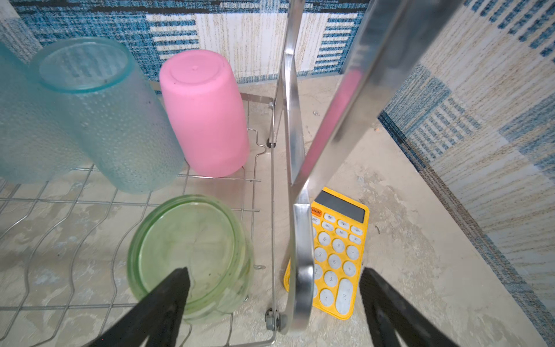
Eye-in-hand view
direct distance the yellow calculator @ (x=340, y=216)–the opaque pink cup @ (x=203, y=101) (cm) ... 21.9
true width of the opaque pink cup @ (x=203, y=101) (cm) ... 6.5
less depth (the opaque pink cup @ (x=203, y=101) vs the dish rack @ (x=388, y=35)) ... dish rack
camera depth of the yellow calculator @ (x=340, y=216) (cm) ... 27.3
